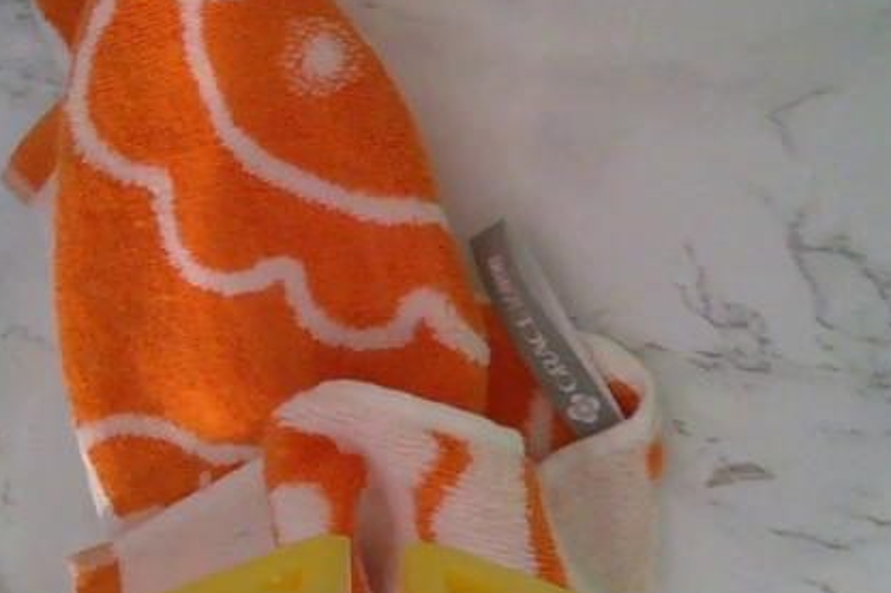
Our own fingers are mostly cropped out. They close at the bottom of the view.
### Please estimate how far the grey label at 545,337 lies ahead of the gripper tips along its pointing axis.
~11 cm

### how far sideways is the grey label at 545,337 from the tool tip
4 cm right

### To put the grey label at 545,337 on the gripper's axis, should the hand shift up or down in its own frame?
down

